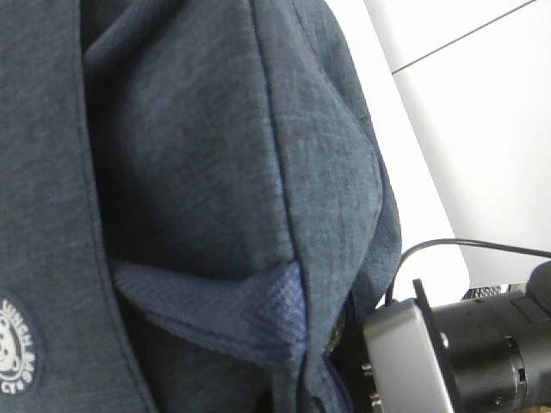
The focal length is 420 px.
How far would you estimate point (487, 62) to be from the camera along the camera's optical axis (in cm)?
63.8

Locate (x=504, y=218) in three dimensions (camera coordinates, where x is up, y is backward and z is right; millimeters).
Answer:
(-41, -665, 356)

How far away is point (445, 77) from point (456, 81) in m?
0.02

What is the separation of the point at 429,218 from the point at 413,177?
0.07m

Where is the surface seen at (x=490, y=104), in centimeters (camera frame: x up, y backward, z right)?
(13.4, -64.9, 32.7)

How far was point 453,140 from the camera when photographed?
2.290ft

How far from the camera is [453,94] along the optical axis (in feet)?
2.24

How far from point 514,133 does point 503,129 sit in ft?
0.06

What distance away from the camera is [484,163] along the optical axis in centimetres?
67.2

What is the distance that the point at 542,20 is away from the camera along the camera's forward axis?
57.8 cm

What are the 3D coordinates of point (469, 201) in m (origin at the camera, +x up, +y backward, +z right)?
(-0.015, -0.695, 0.317)

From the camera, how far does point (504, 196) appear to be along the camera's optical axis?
2.164ft

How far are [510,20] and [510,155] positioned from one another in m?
0.19

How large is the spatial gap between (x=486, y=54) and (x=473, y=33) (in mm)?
37

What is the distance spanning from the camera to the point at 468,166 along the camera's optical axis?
2.259ft

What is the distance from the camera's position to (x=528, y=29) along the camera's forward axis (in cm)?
59.3

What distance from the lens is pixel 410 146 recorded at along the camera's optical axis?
70.3 centimetres
